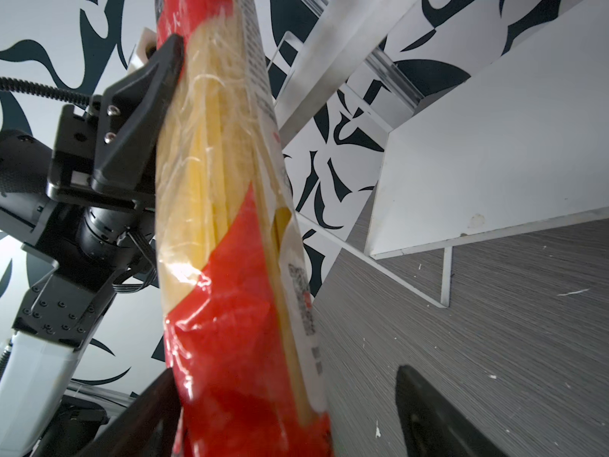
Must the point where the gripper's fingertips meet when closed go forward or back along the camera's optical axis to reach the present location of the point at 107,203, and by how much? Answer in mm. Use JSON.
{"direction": "forward", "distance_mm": 63}

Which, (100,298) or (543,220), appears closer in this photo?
(543,220)

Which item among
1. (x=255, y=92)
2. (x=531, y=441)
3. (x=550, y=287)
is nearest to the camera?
(x=255, y=92)

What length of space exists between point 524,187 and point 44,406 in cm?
49.6

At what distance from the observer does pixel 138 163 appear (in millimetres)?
142

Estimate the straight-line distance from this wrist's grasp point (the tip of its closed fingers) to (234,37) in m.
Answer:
0.13

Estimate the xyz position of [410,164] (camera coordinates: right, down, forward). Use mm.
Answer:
(131, -74, 326)

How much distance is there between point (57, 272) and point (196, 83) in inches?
8.55

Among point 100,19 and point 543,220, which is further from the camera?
point 100,19

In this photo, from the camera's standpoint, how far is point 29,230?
7.71 inches

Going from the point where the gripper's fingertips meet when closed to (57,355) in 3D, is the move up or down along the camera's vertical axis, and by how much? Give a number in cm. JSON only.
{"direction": "down", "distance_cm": 6.6}

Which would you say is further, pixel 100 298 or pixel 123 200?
pixel 100 298

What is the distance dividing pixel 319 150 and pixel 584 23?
0.50 metres

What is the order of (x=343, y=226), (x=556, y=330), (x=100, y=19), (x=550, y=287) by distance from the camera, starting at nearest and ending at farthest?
(x=556, y=330), (x=550, y=287), (x=100, y=19), (x=343, y=226)

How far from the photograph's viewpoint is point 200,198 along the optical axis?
82 millimetres

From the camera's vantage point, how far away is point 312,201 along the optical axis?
2.302 ft

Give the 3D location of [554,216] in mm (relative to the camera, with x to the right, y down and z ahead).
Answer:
(164, -7, 178)

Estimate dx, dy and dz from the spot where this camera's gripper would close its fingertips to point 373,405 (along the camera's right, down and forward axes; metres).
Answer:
(0.112, 0.207, 0.308)

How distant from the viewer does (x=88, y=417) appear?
0.33m

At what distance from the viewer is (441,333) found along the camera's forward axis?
1.212 ft

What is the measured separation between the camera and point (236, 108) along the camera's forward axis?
95mm

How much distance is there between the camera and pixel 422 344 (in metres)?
0.38

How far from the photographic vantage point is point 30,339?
226 mm

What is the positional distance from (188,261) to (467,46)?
67.4cm

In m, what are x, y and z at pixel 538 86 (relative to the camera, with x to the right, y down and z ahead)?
(0.199, -0.113, 0.231)

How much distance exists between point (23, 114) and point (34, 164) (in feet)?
1.50

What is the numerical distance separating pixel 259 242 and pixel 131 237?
0.546 ft
